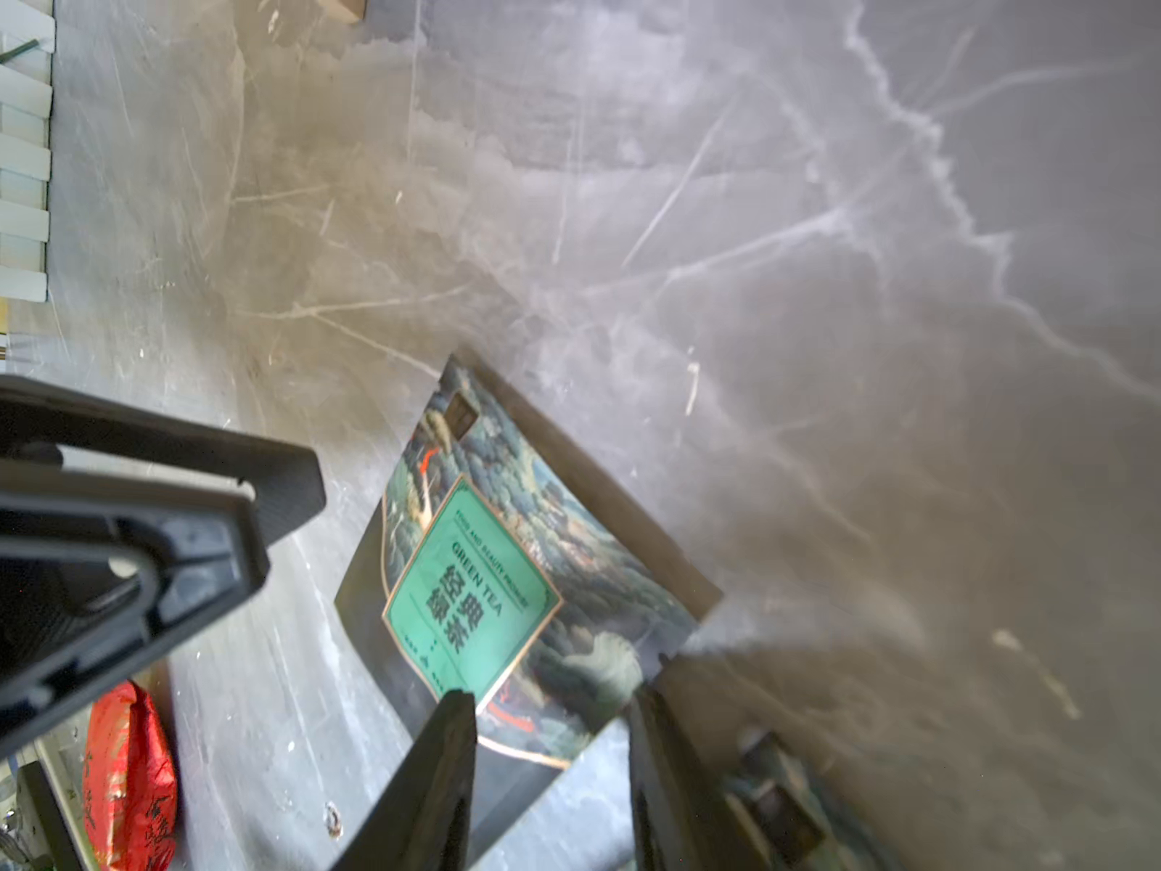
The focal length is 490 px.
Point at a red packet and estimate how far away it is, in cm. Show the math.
Pixel: (128, 763)
Edges: (83, 775), (175, 775)
Size in pixels = 175 - 83 = 92 px
True size ≈ 4.4 cm
Depth = focal length × true size / size in pixels = 490 × 4.4 / 92 = 23.4 cm
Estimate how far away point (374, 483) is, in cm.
14.9
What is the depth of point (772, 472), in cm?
8.8
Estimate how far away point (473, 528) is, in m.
0.127
